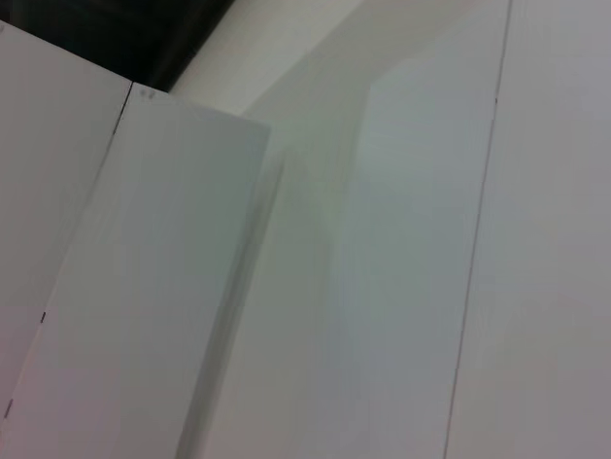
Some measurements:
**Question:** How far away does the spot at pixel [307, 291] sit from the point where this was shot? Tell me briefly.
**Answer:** Roughly 1.093 meters.

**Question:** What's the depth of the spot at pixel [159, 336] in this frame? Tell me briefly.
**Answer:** Roughly 1.289 meters from the viewpoint.

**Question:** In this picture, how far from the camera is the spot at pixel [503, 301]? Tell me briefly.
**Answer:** About 0.677 meters.

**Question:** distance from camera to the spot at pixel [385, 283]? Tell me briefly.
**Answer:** Approximately 0.887 meters.

